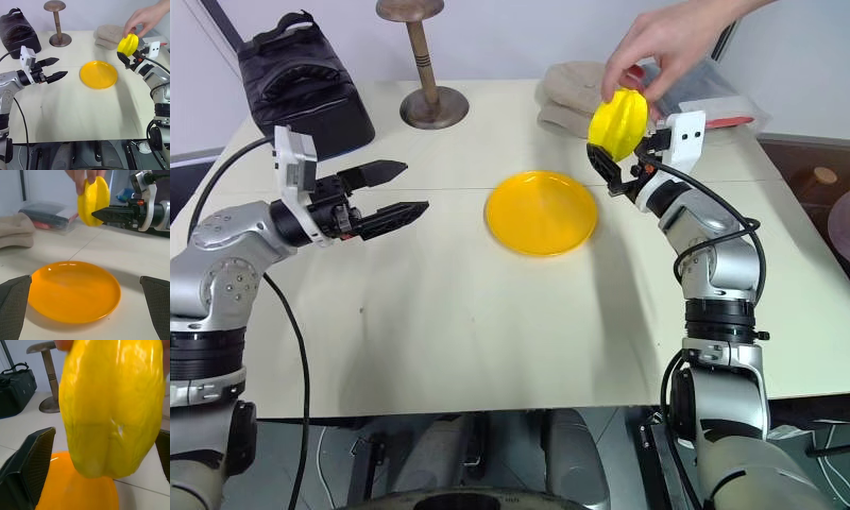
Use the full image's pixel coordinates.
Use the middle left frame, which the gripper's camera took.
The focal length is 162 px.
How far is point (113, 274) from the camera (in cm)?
41.3
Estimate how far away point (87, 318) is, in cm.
28.2
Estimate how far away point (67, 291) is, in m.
0.345
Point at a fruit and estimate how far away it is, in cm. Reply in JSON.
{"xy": [93, 195], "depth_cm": 30.5}
